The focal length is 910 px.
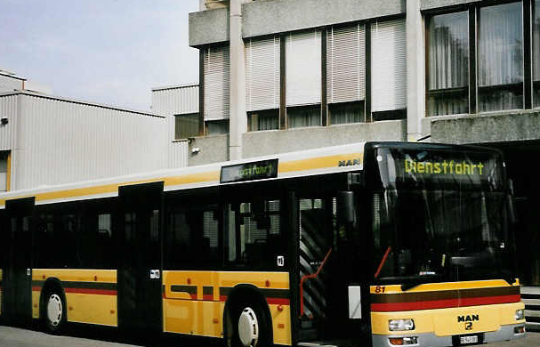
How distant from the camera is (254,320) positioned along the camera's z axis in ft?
40.7

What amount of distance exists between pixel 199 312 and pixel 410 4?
9.56m

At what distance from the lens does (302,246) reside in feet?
38.8

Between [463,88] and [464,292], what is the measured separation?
931 cm

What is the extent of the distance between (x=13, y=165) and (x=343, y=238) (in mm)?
21367

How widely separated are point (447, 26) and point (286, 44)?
4.10m

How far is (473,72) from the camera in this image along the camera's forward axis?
19.1 meters

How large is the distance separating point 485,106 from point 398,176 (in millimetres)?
8992

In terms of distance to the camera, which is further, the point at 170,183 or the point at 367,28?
the point at 367,28

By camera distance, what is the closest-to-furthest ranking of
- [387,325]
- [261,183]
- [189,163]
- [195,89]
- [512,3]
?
[387,325]
[261,183]
[512,3]
[189,163]
[195,89]

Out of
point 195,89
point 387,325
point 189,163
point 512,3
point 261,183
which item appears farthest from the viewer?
point 195,89

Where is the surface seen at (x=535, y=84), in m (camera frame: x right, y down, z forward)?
(5.31, -1.78, 18.34)

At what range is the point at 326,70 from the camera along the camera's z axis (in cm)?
2125

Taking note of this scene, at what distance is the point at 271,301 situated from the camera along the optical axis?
39.7 ft

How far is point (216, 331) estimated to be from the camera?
13079mm

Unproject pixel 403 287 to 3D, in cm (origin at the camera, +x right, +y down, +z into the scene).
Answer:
(151, 130, 1041)

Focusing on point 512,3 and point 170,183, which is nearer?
point 170,183

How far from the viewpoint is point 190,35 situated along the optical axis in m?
23.5

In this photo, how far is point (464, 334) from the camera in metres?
10.7

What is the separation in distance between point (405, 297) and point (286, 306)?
6.51 ft

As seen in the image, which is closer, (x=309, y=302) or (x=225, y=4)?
(x=309, y=302)

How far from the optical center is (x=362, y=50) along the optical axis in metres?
20.7

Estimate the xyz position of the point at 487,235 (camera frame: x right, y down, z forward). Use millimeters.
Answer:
(2638, 750, 11154)
